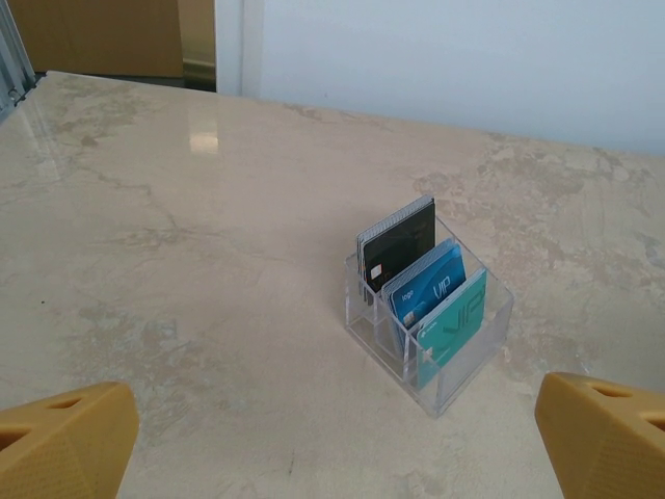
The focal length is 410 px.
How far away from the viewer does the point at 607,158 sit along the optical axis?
0.595 m

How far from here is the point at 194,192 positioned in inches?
15.92

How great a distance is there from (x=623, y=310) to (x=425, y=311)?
0.238 meters

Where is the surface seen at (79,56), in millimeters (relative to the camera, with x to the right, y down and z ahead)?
(-1167, -891, 1878)

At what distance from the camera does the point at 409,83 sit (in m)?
0.603

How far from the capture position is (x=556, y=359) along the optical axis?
344 mm

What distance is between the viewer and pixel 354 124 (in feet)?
1.767

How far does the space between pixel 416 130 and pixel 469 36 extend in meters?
0.149

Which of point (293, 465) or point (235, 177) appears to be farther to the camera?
point (235, 177)

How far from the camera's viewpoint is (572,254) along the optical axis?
0.438 metres

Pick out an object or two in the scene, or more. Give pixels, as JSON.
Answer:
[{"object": "clear stand", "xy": [441, 389]}]

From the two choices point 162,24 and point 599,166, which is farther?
point 162,24

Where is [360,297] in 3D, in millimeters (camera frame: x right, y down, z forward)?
(23, 38, 299)

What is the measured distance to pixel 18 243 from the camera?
331 mm

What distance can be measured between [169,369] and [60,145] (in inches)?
11.36

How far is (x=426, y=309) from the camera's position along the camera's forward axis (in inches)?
11.98

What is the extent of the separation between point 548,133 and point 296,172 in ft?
1.513
